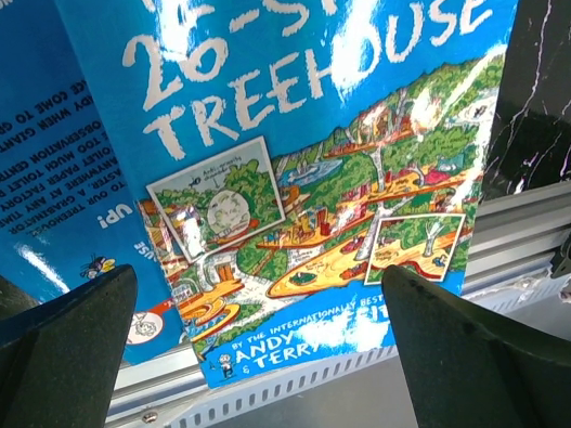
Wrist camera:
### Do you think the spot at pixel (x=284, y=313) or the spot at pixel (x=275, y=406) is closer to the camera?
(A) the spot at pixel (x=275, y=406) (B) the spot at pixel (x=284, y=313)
B

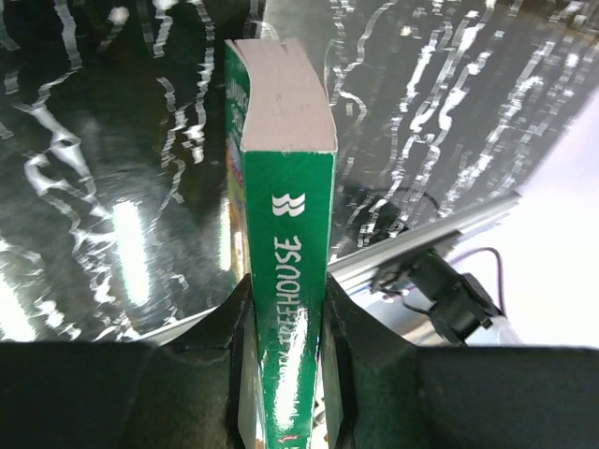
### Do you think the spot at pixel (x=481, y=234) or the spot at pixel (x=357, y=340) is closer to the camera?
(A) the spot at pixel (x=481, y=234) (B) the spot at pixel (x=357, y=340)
B

